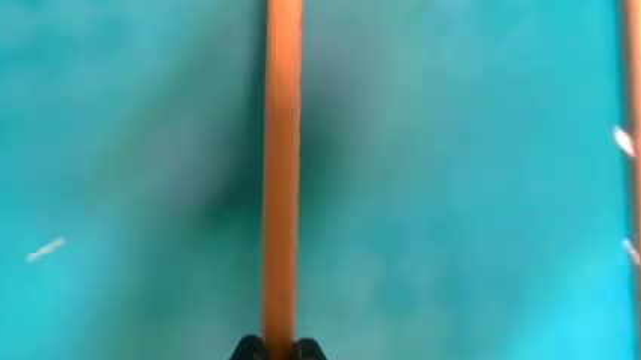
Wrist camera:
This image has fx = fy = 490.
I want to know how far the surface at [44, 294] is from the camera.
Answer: 4.7 inches
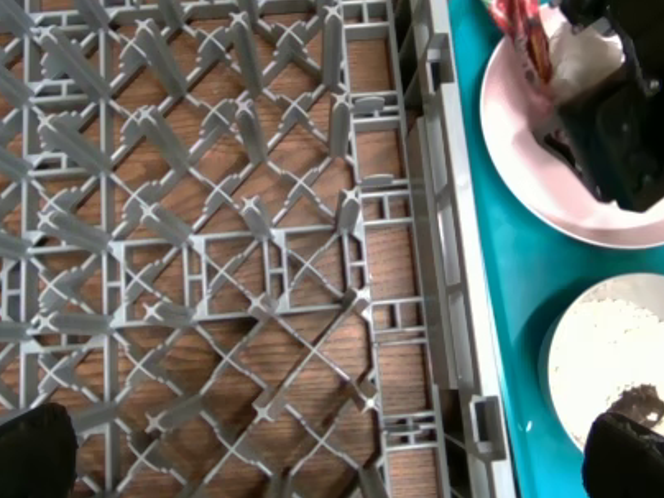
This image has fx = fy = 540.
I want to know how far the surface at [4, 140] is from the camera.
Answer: 13.9 inches
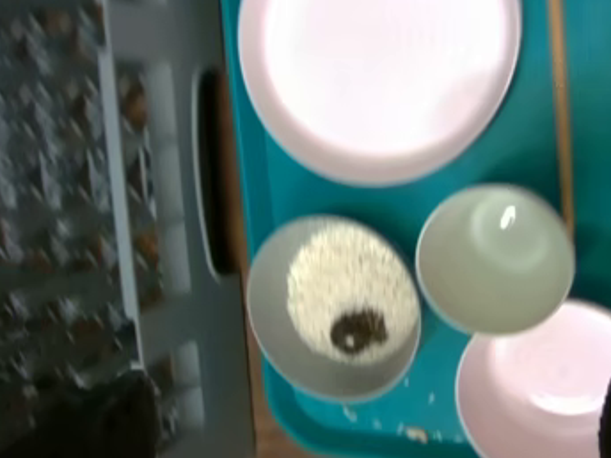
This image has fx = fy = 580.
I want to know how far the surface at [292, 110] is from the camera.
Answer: 15.5 inches
